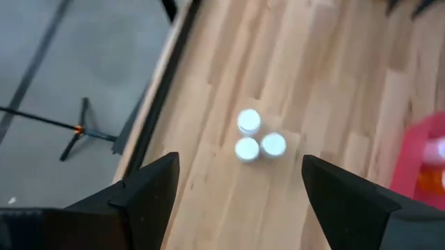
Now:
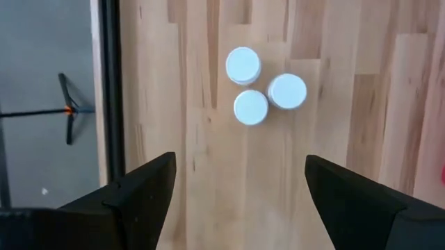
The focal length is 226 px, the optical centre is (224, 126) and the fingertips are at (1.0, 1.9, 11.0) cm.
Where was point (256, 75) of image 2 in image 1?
[256, 129]
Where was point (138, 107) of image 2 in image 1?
[166, 131]
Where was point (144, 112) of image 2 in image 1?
[169, 136]
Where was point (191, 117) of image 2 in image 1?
[202, 148]
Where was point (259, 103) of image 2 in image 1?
[254, 145]
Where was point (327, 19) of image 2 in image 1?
[309, 110]
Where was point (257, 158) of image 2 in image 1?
[241, 193]
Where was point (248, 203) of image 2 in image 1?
[225, 228]
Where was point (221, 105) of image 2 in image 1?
[225, 146]
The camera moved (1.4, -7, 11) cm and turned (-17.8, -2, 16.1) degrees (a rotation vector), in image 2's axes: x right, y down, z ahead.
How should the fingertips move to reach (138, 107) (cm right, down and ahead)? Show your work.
In image 1: (166, 131)
Lens distortion: small
Without the rotation = (166, 131) rotated by (17.8, 2, -16.1) degrees = (166, 76)
Shift in y = 76 - 107 = -31 px
Pixels from centre = 76 - 126 = -50 px
Depth = (focal length * move down - pixels from centre * move ahead) / shift = (226 * (-7) - (-50) * 11) / (-31) = (-1582 - (-550)) / (-31) = -1032 / (-31) = 33.3 cm
Right of the camera = (x - centre x) * depth / focal length = (138 - 224) * 33.3 / 226 = -12.7 cm
Down from the camera = (y - centre y) * depth / focal length = (107 - 126) * 33.3 / 226 = -2.8 cm
From the fingertips = (right, down, depth) - fingertips = (-12.7, -2.8, 33.3) - (1.0, 1.9, 11.0) = (-13.7, -4.7, 22.3) cm
Would the fingertips close on that exact spot? no
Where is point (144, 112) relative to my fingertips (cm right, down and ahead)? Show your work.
In image 1: (169, 136)
Lens distortion: small
Without the rotation = (169, 136) rotated by (17.8, 2, -16.1) degrees = (171, 80)
Shift in y = 80 - 112 = -32 px
Pixels from centre = 80 - 126 = -46 px
Depth = (focal length * move down - pixels from centre * move ahead) / shift = (226 * (-7) - (-46) * 11) / (-32) = (-1582 - (-506)) / (-32) = -1076 / (-32) = 33.6 cm
Right of the camera = (x - centre x) * depth / focal length = (144 - 224) * 33.6 / 226 = -11.9 cm
Down from the camera = (y - centre y) * depth / focal length = (112 - 126) * 33.6 / 226 = -2.1 cm
From the fingertips = (right, down, depth) - fingertips = (-11.9, -2.1, 33.6) - (1.0, 1.9, 11.0) = (-12.9, -4.0, 22.6) cm
Would the fingertips close on that exact spot? no
